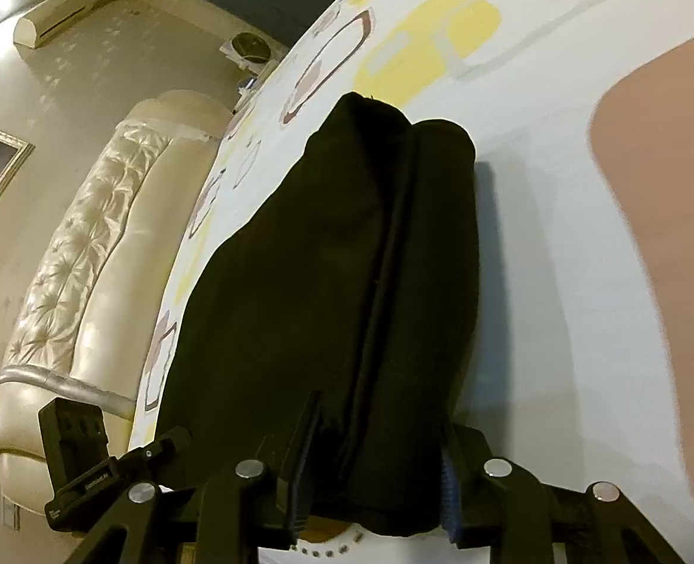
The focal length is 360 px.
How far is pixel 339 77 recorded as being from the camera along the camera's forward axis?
456 millimetres

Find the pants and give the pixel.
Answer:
[328,282]

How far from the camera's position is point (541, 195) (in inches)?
5.13

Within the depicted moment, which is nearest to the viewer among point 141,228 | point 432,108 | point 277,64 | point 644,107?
point 644,107

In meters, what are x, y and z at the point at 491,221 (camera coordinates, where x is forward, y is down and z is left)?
(0.149, -0.027, -0.062)

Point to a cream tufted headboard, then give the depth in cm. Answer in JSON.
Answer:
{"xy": [80, 282], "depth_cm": 107.1}

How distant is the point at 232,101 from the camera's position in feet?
7.173

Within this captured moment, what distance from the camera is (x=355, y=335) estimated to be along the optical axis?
113 millimetres

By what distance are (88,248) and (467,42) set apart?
1.427 m

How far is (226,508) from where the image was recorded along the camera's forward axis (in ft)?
0.195

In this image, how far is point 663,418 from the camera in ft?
0.216

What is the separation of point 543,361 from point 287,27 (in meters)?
3.181

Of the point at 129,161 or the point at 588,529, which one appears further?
the point at 129,161

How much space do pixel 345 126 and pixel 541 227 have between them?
0.091 m

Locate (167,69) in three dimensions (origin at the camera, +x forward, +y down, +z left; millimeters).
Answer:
(2028, -1513, 1291)

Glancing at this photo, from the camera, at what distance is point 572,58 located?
0.135 metres

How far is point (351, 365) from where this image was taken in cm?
11.0

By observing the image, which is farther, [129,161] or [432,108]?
[129,161]

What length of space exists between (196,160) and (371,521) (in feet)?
5.602
